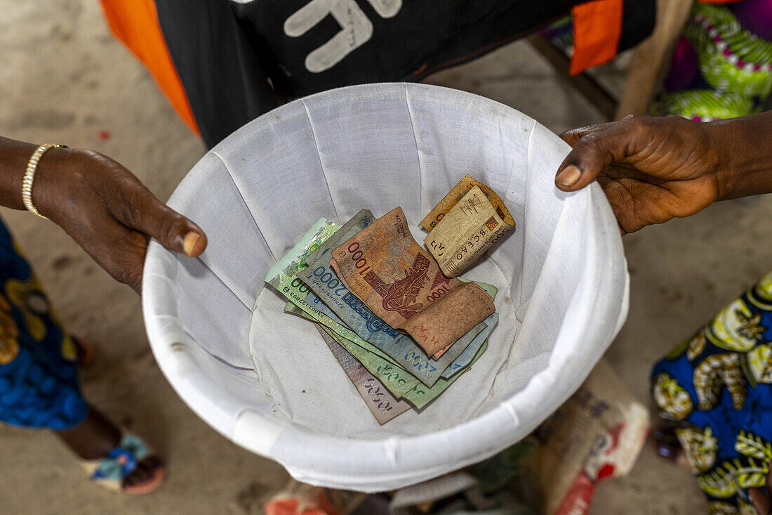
(1) Measure the banknote at (417, 390) for me, longest side. I need it in centimeters. No need to be exact. Reply in plain English.
Solution: It's about 12 cm long.
(2) Not the length, the width: how wide is the red 1000 franc note at (408, 284), in centimeters? No need to be exact. Reply in plain English.
Solution: Around 6 cm, I'd say.
(3) Using depth, how far is the banknote at (417, 390) from the red 1000 franc note at (408, 284), in centimeters? No need to be exact. Reply in plain English.
Solution: roughly 8 cm
